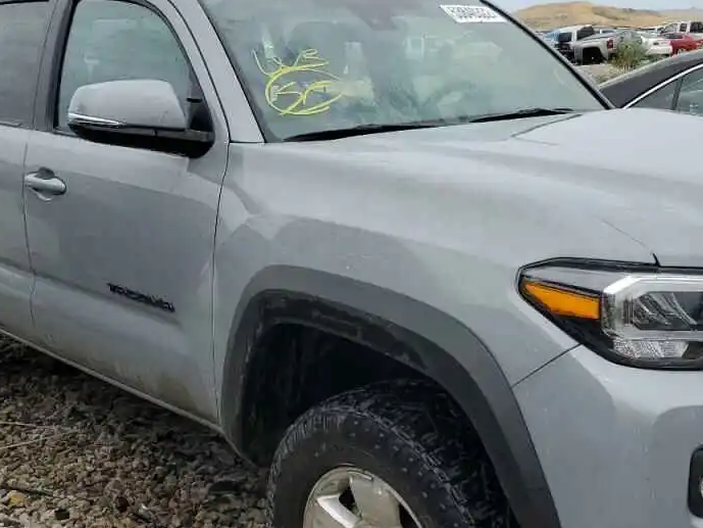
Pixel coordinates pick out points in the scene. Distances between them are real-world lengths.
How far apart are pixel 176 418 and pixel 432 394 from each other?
2.36 meters

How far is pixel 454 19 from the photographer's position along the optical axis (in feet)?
11.7

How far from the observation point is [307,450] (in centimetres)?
247

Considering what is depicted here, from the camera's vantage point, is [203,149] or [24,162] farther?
[24,162]

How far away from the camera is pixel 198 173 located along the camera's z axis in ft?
9.38

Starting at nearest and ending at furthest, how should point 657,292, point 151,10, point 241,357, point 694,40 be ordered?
point 657,292
point 241,357
point 151,10
point 694,40

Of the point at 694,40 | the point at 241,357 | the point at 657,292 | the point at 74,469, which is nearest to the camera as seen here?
the point at 657,292

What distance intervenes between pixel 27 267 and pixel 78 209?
482 millimetres

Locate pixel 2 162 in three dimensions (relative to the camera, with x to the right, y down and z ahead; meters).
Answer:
(-1.27, -0.37, 3.74)

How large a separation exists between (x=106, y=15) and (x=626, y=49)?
27533mm

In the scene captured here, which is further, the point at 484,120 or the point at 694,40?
the point at 694,40

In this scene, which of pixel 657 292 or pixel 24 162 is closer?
pixel 657 292

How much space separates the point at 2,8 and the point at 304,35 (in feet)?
5.31

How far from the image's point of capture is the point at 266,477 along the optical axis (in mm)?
3816

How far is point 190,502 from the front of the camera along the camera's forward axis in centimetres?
371

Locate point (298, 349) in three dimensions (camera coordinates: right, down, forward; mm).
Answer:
(-145, 236, 2760)

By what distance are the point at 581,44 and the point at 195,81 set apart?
103 ft

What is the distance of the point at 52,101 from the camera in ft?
11.9

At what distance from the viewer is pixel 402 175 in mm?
2397

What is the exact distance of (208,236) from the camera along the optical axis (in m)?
2.80

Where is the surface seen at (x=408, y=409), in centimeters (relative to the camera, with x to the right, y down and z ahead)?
(13, 34, 232)

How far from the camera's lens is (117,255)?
316 centimetres

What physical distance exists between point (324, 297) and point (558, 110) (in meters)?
1.35
